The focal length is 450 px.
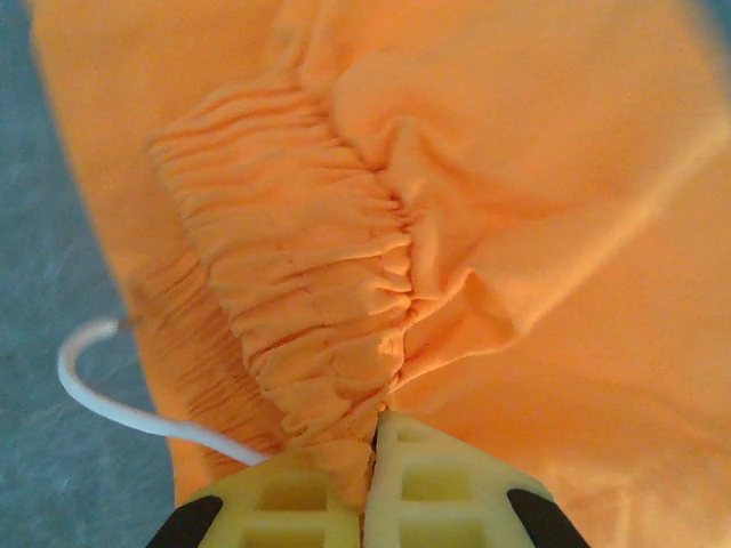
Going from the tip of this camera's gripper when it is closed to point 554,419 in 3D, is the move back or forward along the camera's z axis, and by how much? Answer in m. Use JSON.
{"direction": "forward", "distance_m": 0.090}

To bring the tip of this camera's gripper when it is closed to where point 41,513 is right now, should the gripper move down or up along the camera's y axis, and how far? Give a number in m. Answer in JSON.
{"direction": "down", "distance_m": 0.072}

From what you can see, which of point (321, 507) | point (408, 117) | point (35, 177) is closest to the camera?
point (321, 507)

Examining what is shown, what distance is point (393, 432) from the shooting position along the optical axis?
84mm

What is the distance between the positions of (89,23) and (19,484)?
0.664ft

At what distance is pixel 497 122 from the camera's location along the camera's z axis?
17.6 centimetres

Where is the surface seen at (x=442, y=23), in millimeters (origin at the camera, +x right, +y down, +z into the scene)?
(33, -102, 180)

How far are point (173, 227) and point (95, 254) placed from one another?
0.04 m

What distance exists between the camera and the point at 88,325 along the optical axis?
7.78 inches

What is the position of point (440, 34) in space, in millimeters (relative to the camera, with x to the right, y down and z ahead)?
(32, -97, 180)

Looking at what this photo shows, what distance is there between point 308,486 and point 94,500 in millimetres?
185

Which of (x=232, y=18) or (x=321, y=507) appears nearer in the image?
(x=321, y=507)

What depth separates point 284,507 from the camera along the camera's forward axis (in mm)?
72

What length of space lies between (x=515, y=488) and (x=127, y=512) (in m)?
0.20

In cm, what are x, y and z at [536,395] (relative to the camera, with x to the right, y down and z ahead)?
(7.3, 5.0, 18.5)

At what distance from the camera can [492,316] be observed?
169 mm

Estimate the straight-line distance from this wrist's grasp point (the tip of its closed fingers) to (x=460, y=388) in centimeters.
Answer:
9.9

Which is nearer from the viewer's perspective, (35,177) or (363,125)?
(363,125)

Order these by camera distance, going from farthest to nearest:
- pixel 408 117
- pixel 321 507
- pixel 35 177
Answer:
1. pixel 35 177
2. pixel 408 117
3. pixel 321 507

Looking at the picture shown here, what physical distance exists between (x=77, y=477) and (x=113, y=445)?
0.070ft

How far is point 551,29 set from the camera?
0.18 metres

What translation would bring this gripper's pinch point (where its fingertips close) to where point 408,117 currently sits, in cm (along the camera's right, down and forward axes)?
(1.7, -9.5, 7.8)

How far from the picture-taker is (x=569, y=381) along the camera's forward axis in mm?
187

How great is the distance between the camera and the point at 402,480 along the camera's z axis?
2.73 inches

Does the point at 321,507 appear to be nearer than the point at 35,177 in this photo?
Yes

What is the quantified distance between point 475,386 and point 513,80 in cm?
12.5

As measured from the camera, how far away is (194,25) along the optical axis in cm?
18.6
